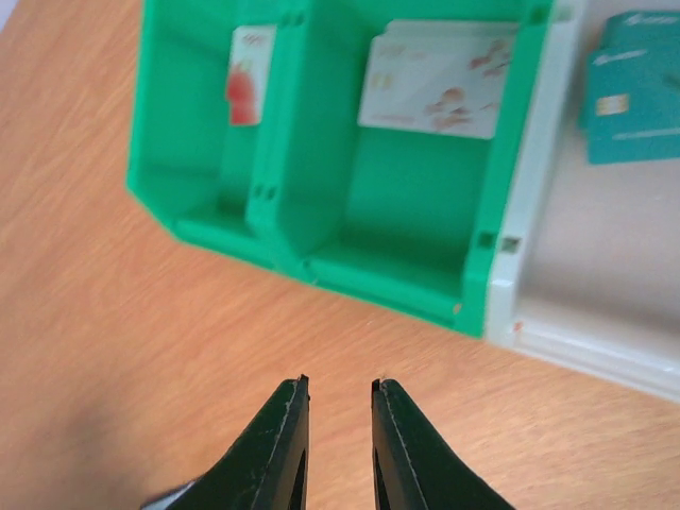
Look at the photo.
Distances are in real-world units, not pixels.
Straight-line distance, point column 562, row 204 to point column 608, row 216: 0.9 in.
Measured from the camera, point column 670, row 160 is 7.9 in away.
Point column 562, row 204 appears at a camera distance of 8.8 in.
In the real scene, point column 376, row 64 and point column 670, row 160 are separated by 6.4 in, point to point.
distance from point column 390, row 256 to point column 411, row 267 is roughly 0.8 in
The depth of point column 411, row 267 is 10.1 in.
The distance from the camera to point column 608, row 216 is 8.5 in.
